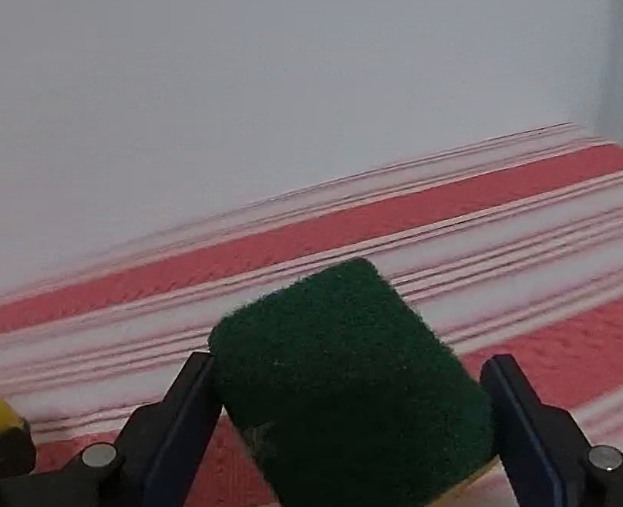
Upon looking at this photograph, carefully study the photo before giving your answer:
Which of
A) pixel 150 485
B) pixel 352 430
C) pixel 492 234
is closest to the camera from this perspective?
pixel 150 485

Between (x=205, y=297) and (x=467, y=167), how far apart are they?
0.252m

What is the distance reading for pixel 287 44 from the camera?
0.358m

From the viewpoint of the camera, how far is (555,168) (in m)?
0.373

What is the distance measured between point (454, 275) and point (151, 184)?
25.8 cm

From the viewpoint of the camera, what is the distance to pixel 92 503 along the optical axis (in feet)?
0.198

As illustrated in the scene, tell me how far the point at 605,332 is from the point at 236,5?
340 millimetres

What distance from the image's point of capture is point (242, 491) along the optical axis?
19.3cm

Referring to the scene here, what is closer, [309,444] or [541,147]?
[309,444]

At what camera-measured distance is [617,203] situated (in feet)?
1.006

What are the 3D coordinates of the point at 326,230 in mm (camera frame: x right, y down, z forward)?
(12, -18, 370)

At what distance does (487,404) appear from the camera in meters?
0.093

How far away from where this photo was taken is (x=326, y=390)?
0.323 ft

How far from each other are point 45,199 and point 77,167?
0.144ft

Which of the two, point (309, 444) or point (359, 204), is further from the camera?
point (359, 204)

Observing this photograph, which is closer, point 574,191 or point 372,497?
point 372,497

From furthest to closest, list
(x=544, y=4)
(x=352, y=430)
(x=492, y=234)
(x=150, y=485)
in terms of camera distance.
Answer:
(x=544, y=4), (x=492, y=234), (x=352, y=430), (x=150, y=485)

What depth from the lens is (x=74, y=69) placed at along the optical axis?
0.325 m

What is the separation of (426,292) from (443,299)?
0.012 meters

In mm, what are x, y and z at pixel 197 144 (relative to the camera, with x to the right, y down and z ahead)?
(-95, -90, 383)

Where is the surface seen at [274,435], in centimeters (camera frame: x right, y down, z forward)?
(-0.8, 3.8, 9.6)

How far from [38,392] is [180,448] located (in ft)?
0.844

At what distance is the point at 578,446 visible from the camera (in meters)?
0.070
